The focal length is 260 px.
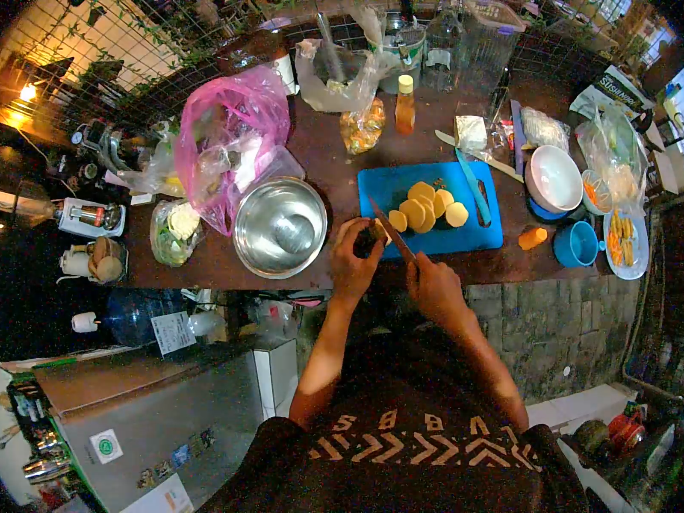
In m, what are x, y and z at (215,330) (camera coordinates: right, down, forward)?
(-0.578, 0.333, 1.071)

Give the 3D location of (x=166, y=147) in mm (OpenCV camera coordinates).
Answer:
(-478, -304, 558)

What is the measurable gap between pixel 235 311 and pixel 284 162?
791 mm

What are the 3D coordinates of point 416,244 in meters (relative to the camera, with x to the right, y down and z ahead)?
(0.149, -0.024, 0.514)

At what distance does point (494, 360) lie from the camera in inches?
15.70

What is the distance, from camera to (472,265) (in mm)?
478

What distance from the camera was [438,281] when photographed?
1.385ft

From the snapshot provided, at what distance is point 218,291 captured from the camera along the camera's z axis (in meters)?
1.04

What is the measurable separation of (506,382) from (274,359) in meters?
1.04

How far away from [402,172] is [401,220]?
112 millimetres

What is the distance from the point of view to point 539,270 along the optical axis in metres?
0.44

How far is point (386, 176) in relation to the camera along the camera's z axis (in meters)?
0.53

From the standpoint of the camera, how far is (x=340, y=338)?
43.6 cm

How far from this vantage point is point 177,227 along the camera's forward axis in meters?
0.56

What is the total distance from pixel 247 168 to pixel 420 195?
396 mm

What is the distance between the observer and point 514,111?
47.0 centimetres
